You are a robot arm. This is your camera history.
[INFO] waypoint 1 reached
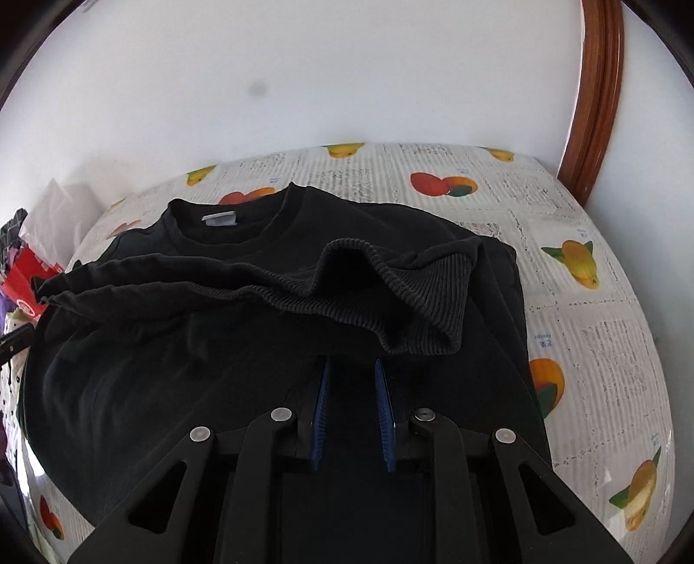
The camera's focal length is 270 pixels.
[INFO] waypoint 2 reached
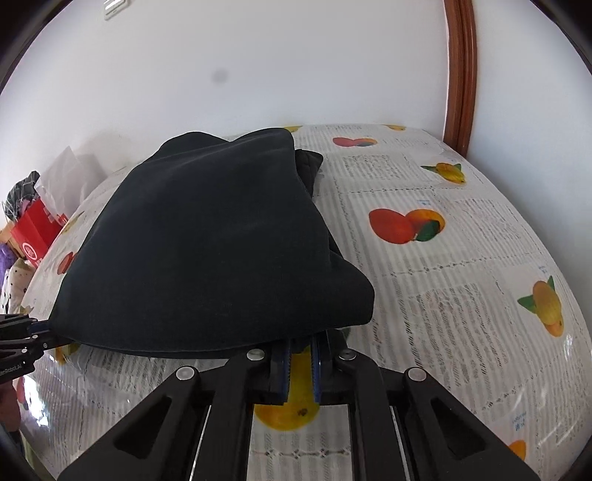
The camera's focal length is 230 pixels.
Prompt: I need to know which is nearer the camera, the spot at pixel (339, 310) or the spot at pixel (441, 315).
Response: The spot at pixel (339, 310) is closer to the camera.

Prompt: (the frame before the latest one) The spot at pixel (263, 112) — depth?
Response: About 315 mm from the camera.

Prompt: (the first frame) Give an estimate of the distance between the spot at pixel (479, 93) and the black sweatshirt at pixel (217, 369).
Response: Straight line: 459 mm.

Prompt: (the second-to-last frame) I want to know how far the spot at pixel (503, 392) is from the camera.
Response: Somewhere near 120 mm.

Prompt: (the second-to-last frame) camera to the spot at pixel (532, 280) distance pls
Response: The spot at pixel (532, 280) sits about 188 mm away.

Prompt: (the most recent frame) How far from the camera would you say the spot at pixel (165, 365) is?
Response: It's 131 mm away.

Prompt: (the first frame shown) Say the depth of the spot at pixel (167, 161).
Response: It's roughly 358 mm from the lens.

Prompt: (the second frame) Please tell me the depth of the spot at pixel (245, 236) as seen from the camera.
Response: I'd say 125 mm.

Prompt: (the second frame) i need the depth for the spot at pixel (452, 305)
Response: About 141 mm.

